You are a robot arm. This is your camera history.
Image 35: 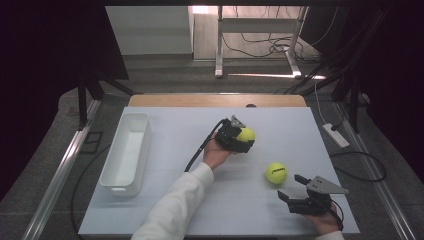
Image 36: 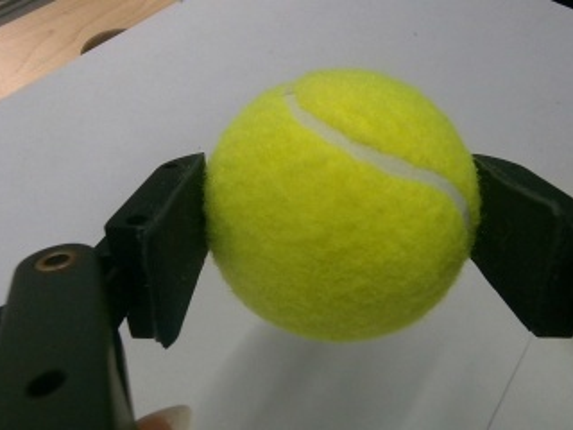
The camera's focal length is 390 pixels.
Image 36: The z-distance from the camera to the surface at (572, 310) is 7.5cm.
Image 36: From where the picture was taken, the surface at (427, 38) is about 27.1cm away.
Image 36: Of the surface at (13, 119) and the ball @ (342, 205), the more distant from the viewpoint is the surface at (13, 119).
